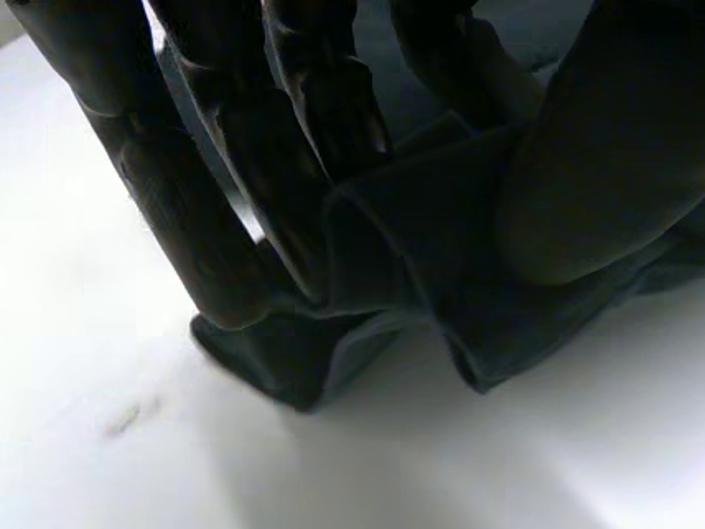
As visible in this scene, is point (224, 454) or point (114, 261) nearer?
point (224, 454)

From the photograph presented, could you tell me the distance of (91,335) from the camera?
0.315m

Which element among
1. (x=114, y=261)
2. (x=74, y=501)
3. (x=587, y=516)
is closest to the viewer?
(x=587, y=516)

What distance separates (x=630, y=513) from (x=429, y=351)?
89 millimetres

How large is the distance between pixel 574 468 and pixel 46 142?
1.448ft

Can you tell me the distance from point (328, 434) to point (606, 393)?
0.097m

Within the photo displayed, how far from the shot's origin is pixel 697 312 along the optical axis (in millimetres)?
211

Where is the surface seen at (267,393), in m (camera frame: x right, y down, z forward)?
(-0.033, 0.050, 0.250)

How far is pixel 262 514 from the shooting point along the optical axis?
215 millimetres

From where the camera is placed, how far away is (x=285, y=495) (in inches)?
8.57

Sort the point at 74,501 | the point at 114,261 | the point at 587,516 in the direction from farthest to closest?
the point at 114,261 → the point at 74,501 → the point at 587,516

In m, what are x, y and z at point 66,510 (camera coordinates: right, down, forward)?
(-0.109, 0.094, 0.247)

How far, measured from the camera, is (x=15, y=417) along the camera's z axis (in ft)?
0.964

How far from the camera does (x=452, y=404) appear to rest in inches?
8.62

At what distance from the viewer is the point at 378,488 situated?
207 millimetres

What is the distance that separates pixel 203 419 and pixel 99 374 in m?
0.068

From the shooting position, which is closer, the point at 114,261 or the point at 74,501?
the point at 74,501

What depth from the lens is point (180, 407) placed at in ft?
0.861

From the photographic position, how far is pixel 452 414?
0.216m

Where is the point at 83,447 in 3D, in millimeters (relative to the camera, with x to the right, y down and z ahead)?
(-110, 75, 267)

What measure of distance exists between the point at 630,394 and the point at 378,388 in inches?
3.43

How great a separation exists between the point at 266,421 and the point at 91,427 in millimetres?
82
